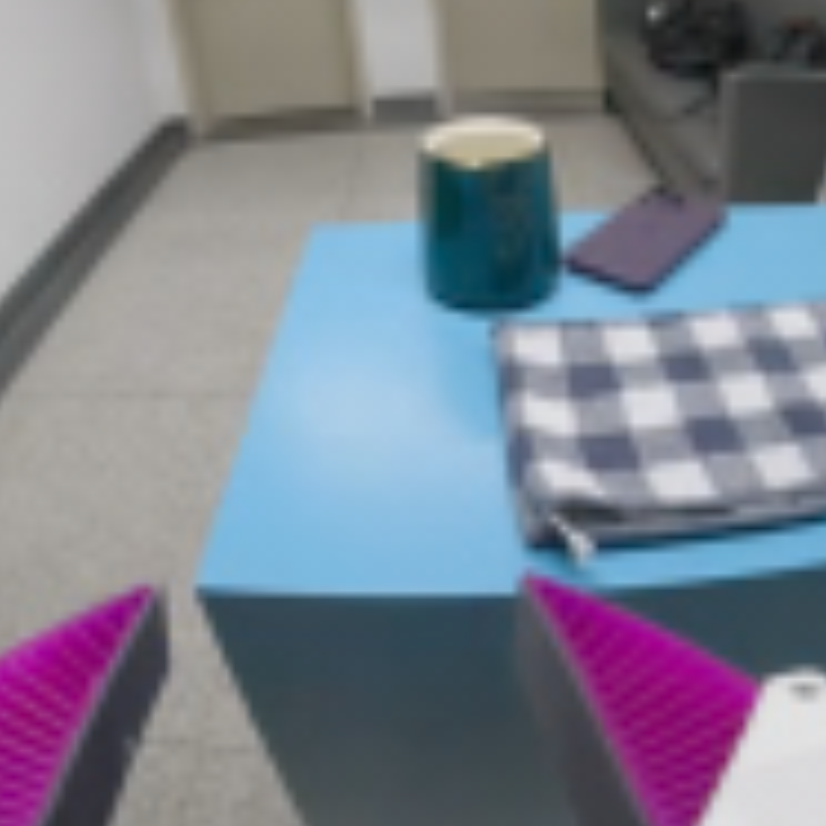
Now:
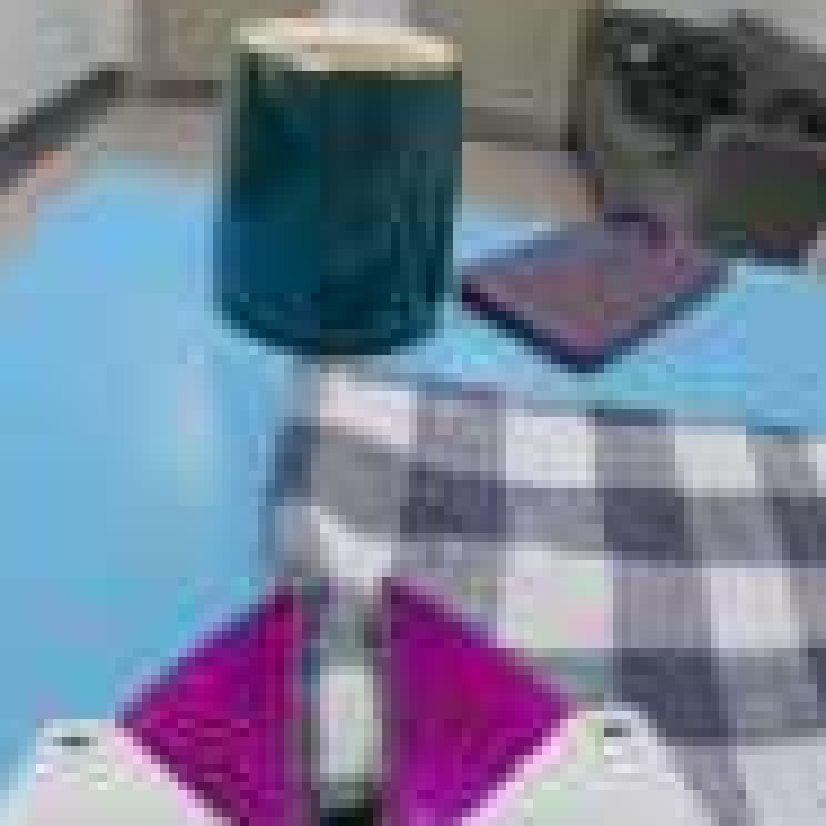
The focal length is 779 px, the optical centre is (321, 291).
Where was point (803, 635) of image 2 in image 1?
[773, 401]
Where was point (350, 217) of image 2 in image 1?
[504, 236]
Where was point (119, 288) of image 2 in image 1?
[369, 301]
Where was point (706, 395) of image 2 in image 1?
[714, 294]
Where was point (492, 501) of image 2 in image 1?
[608, 374]
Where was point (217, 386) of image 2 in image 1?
[451, 340]
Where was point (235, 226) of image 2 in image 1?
[439, 252]
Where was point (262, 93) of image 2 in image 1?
[445, 178]
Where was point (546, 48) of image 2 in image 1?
[568, 21]
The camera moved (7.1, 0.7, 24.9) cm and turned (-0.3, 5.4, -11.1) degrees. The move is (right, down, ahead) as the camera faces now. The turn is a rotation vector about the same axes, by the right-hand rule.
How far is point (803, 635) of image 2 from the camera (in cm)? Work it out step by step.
Same point in image 1: (773, 401)
Lens distortion: too large to triangulate
Estimated depth ~ 17.9 cm
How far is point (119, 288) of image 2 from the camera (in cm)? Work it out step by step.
Same point in image 1: (369, 301)
Lens distortion: small
Without the rotation = (369, 301) rotated by (0.3, -5.4, 11.1) degrees = (294, 299)
Disparity in x = 294 - 119 = 175 px
Pixels from centre = 294 - 321 = -27 px
Depth = (focal length * move right - pixels from centre * move ahead) / disparity = (779 * 7.1 - (-27) * 24.9) / 175 = (5530.9 - (-672.3)) / 175 = 6203.2 / 175 = 35.4 cm
